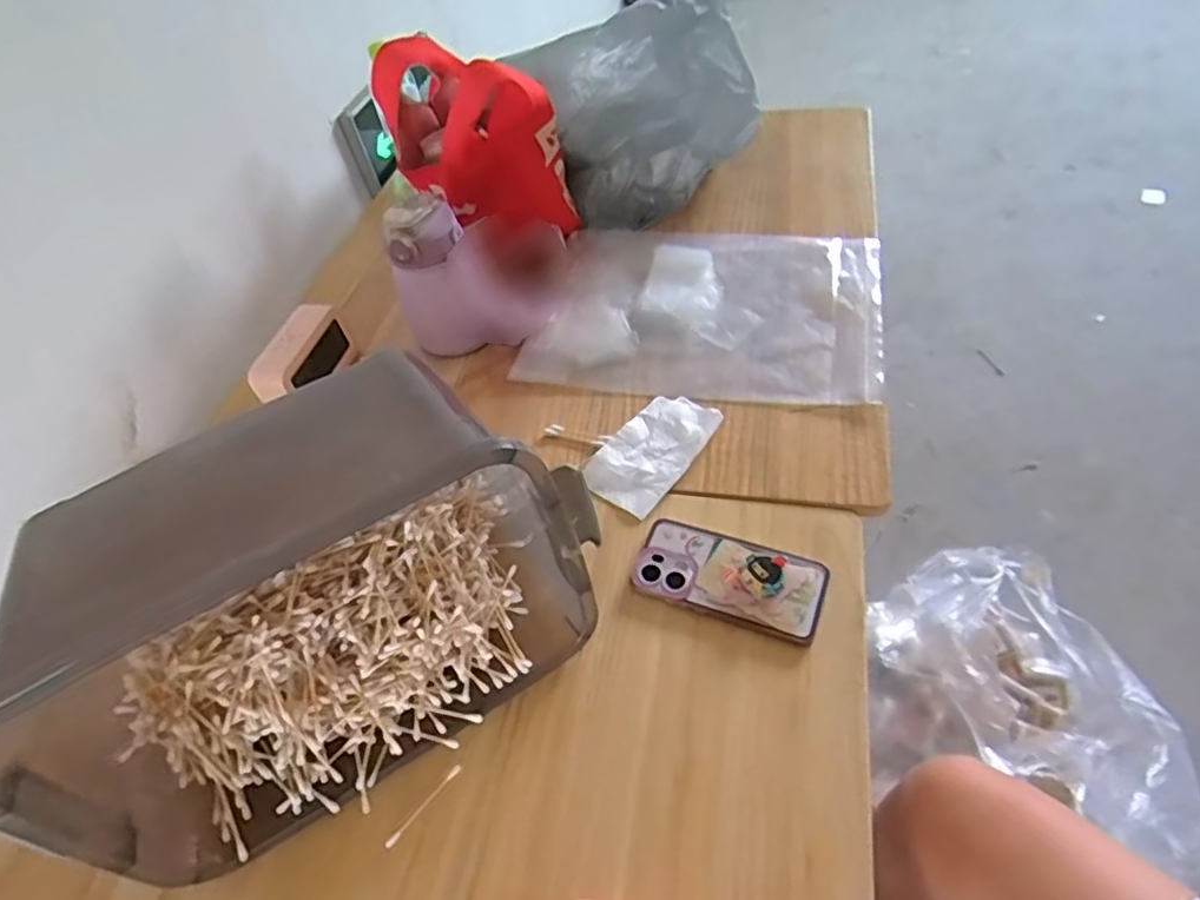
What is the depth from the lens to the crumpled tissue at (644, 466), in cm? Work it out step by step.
Edge pixels: (689, 399), (607, 501)
Actual size across the view ≈ 13.5 cm
Size in the image = √((689 − 607)² + (501 − 399)²) = 131 px
Focal length ≈ 700 px
Depth = focal length × actual size / size in the image = 700 × 13.5 / 131 = 72.1 cm
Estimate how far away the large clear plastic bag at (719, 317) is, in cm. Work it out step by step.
Edge pixels: (518, 352), (885, 366)
Actual size across the view ≈ 44.7 cm
Size in the image = √((885 − 518)² + (366 − 352)²) = 367 px
Depth = focal length × actual size / size in the image = 700 × 44.7 / 367 = 85.3 cm
